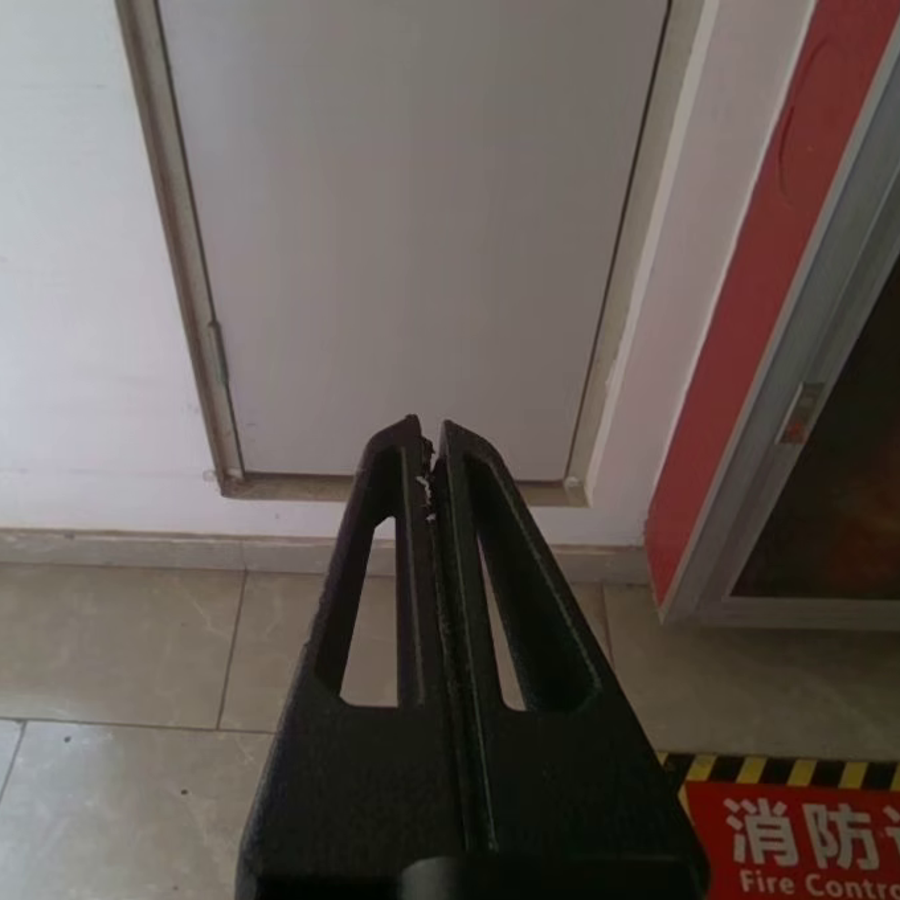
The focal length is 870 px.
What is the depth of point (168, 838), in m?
1.183
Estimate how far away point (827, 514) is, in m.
1.034
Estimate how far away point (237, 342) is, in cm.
115.9
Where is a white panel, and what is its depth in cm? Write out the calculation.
Pixel: (417, 225)
Edges: (201, 240), (616, 240)
Apparent size = 616 - 201 = 415 px
True size ≈ 49.5 cm
Distance = focal length × true size / apparent size = 870 × 49.5 / 415 = 103.8 cm
